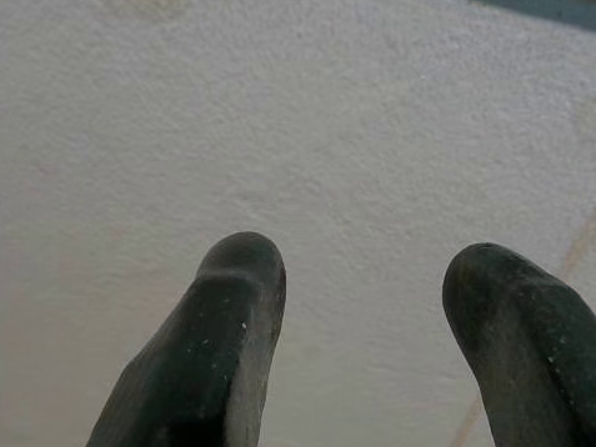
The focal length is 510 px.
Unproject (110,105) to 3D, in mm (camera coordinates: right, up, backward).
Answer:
(-85, 54, -236)

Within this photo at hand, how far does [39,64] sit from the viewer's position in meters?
0.230

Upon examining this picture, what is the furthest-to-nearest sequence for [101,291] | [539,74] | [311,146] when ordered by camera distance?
[101,291] → [311,146] → [539,74]

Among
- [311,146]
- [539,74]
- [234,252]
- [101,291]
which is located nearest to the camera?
[234,252]

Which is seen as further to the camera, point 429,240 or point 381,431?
point 381,431

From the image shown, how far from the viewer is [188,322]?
6.8 centimetres

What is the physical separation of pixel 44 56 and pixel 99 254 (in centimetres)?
11.1

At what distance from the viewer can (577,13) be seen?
17.7cm

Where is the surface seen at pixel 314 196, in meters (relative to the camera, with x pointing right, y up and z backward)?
(0.008, 0.013, -0.244)

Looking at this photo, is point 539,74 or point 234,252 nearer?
point 234,252

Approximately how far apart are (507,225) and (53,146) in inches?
8.74

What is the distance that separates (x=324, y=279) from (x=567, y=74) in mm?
151

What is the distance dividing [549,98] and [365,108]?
0.074m

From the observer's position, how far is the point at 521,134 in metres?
0.207

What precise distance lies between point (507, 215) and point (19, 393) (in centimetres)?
37.6

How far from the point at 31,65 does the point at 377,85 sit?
15.2 cm

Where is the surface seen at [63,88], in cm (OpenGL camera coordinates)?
(-10.5, 6.1, -23.5)

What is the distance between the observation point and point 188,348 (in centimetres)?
6.4

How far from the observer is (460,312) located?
9.6 centimetres

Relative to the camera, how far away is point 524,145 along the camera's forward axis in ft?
0.689

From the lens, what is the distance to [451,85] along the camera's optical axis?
20.1 cm

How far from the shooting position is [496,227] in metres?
0.236

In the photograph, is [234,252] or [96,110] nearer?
[234,252]
